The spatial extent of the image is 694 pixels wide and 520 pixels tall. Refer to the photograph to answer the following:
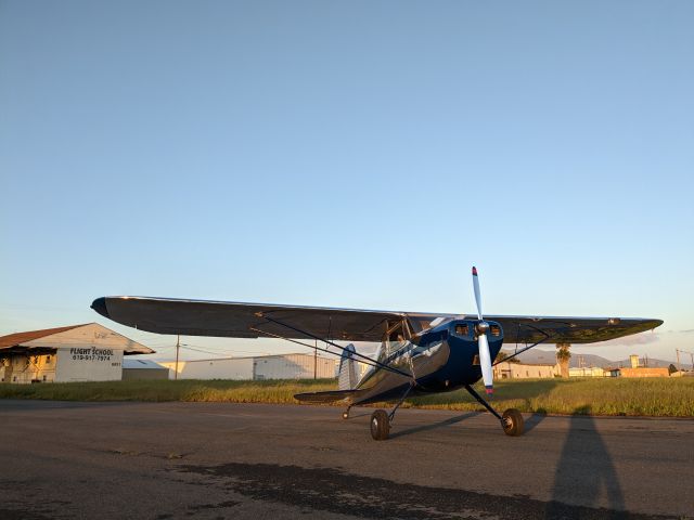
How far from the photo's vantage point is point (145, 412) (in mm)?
18750

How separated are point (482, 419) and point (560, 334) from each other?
3593 millimetres

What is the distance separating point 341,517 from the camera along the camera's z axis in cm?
423

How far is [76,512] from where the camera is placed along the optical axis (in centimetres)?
440

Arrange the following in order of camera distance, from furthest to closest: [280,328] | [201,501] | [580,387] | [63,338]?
[63,338]
[580,387]
[280,328]
[201,501]

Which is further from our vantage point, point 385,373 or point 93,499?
point 385,373

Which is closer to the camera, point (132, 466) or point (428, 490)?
point (428, 490)

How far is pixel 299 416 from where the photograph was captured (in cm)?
1636

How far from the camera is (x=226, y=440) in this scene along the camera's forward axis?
9906mm

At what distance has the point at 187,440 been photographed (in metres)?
9.90

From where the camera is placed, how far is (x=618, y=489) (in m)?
5.23

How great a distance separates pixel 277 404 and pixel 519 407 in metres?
11.6

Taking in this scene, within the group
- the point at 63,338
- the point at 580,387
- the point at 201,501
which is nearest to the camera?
the point at 201,501

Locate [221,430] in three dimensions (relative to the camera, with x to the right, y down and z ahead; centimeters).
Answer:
(-298, 406, 1188)

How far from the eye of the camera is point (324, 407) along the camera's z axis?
22.1 metres

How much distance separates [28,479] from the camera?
5945 millimetres

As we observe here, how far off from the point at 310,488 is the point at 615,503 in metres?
3.00

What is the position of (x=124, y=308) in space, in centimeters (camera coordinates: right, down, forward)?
(-472, 102, 1060)

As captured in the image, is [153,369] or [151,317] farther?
[153,369]

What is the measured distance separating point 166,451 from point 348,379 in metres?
7.61

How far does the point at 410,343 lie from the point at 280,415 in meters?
7.84

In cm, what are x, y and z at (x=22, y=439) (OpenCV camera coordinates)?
(-649, 359, 999)

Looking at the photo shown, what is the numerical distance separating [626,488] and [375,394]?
8.28 metres
